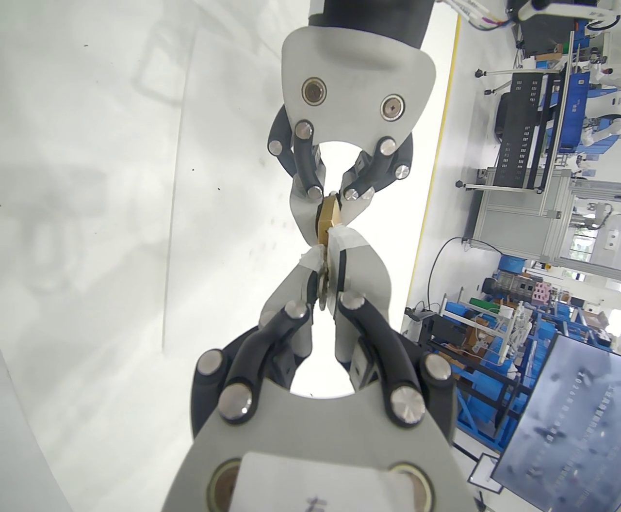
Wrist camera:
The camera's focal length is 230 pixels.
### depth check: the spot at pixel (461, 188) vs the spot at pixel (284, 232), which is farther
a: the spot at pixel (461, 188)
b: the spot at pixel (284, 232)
a: the spot at pixel (461, 188)

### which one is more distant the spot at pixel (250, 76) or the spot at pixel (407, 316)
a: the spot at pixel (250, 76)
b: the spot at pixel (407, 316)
b: the spot at pixel (407, 316)

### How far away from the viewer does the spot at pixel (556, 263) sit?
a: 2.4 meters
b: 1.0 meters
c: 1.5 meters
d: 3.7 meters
a: 2.4 meters

